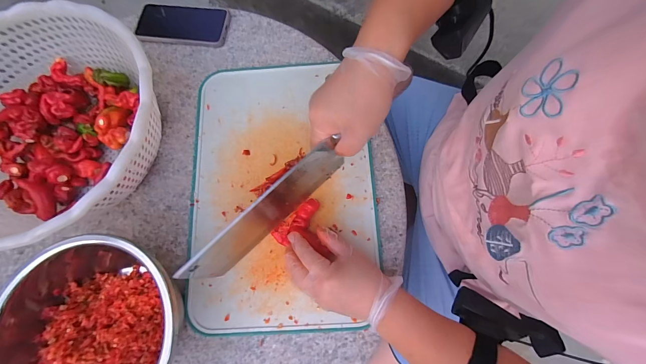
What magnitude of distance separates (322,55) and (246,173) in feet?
0.788

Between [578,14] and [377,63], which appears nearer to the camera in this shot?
[578,14]

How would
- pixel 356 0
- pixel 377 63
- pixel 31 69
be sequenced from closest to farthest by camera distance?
pixel 377 63
pixel 31 69
pixel 356 0

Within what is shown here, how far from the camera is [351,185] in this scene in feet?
1.392

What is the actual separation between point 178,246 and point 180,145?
16.0 centimetres

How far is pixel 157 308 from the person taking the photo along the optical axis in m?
0.367

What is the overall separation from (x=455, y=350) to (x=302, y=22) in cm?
112.5

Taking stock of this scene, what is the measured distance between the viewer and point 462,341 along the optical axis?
293 millimetres

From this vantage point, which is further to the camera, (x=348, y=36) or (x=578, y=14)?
(x=348, y=36)

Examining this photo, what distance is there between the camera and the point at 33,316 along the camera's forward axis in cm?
38.1

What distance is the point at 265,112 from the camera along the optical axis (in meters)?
0.462

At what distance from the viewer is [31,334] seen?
36.7 centimetres

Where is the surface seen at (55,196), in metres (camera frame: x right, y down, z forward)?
(-0.388, 0.021, 0.415)

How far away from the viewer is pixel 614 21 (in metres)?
0.158

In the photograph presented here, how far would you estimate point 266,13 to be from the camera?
116.9 cm

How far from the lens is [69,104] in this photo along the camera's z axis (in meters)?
0.436

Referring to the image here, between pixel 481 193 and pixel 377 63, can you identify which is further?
pixel 481 193

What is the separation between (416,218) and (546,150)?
0.328m

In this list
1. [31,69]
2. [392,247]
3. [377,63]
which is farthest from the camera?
[31,69]

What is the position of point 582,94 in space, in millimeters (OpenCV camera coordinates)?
(154, -52, 170)

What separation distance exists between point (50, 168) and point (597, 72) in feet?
1.958

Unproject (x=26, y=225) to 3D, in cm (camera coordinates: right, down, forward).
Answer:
(-41.5, 6.1, 40.1)

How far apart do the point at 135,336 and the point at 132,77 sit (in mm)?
388
